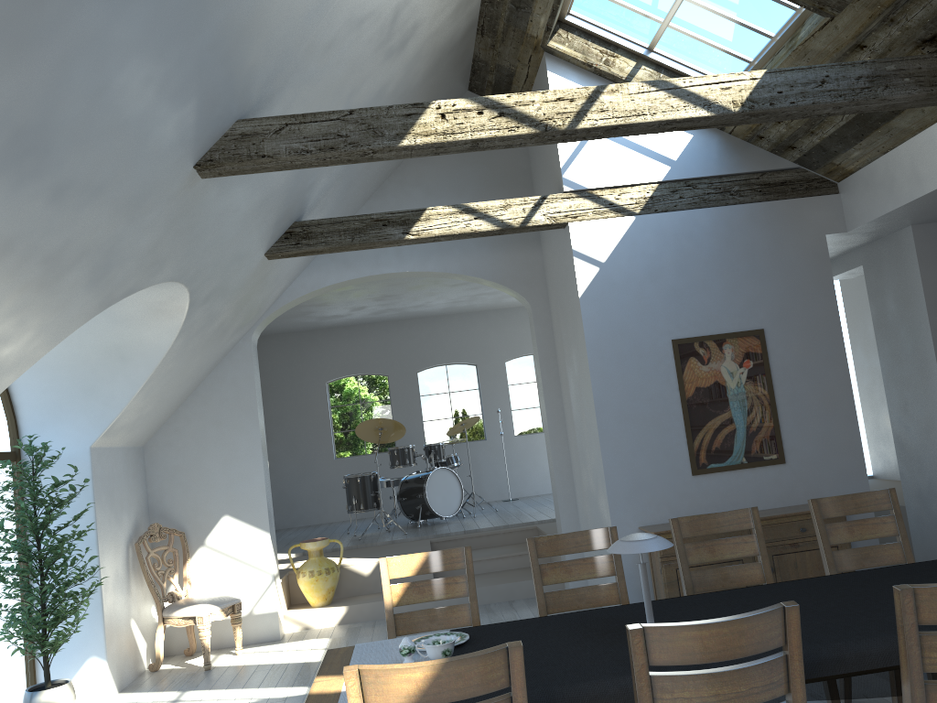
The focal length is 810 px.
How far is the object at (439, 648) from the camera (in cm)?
297.2
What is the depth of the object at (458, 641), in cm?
324.0
